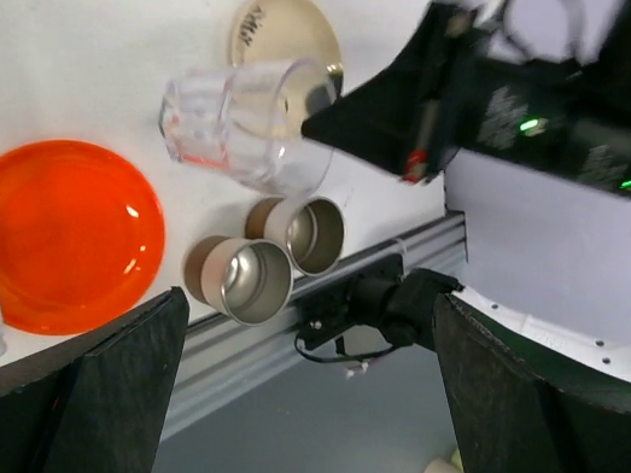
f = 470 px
- please estimate depth for the spot at pixel (142, 311)
Use inches.
- ~4.8 inches
- How far from the spot at pixel (432, 273) is the spot at pixel (75, 216), in inches?
- ~14.3 inches
- I'm trying to figure out how much farther back the spot at pixel (320, 346) is than the spot at pixel (130, 350). Any idea, in inches?
- ~19.2 inches
- Find out if the spot at pixel (75, 216) is farther than 7 inches from the camera
Write 1 for yes and 0 for no.
- 1
- camera to the spot at pixel (87, 10) distance pls
Use inches.
- ~14.8 inches
- Depth reading at the spot at pixel (427, 345), in inches?
- ~20.0 inches
